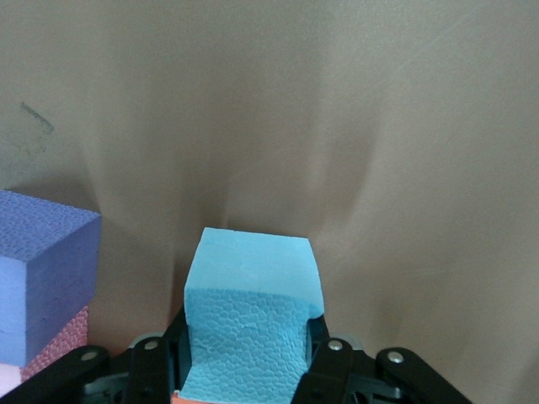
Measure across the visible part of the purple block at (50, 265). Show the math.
True size ≈ 7.6 cm
Opposite edges: (50, 201), (50, 341)
Size in pixels = 341 − 201 = 140 px
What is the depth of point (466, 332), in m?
0.203
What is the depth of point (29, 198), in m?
0.188
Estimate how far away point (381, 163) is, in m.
0.174
